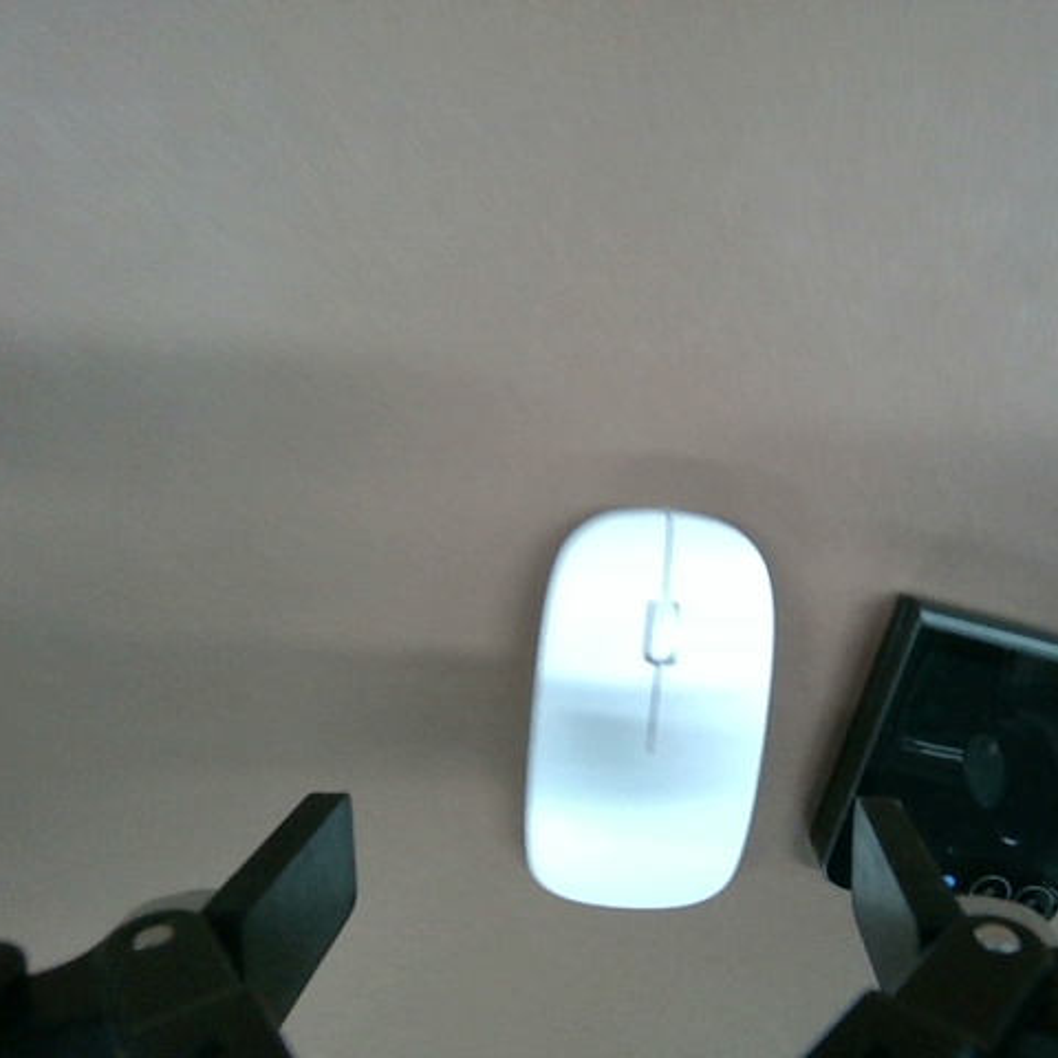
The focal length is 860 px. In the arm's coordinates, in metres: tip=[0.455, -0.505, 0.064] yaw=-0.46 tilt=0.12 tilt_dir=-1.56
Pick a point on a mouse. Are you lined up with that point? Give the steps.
Mouse: at (655, 660)
Where the gripper would land: (606, 766)
Offset right in the picture ≈ 0.013 m
Offset up in the picture ≈ 0.026 m
Picture right, in the arm's axes = (cos(yaw), sin(yaw)) = (cos(-0.46), sin(-0.46)) = (0.896, -0.444)
Picture up, in the arm's axes = (-sin(yaw), cos(yaw)) = (0.444, 0.896)
Move = offset right * picture right + offset up * picture up = 0.013 * (0.896, -0.444) + 0.026 * (0.444, 0.896) = (0.023, 0.018) m
Target = tip + move = (0.455, -0.505) + (0.023, 0.018) = (0.478, -0.487) m
Length of the move = sqrt(0.023^2 + 0.018^2) = 0.029 m
Lined up (within 0.02 m)? 0.029 >= 0.02, so no
